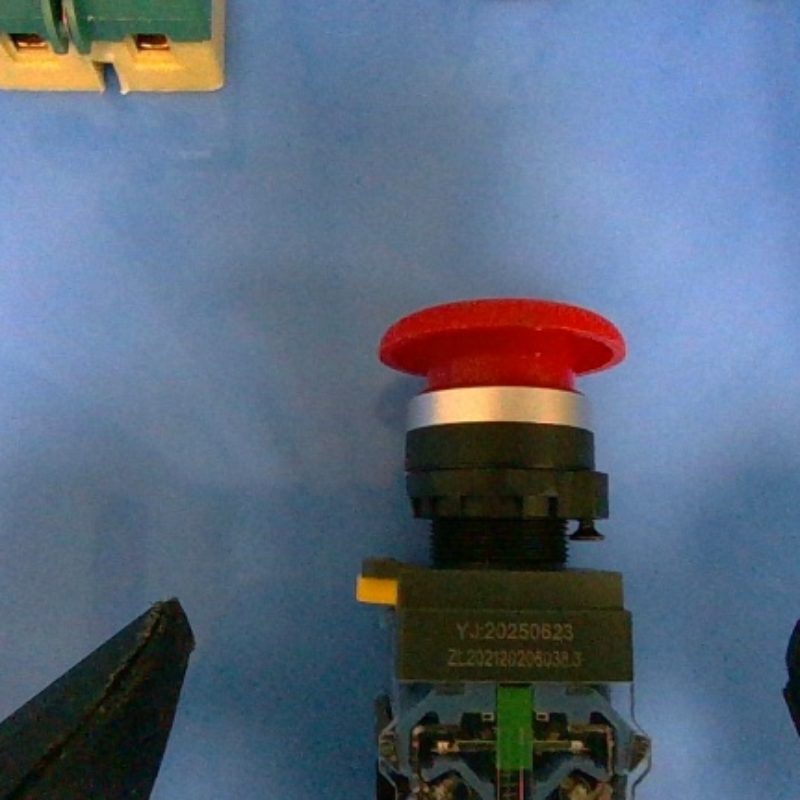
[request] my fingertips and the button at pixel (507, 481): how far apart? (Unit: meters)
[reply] approximately 0.018 m
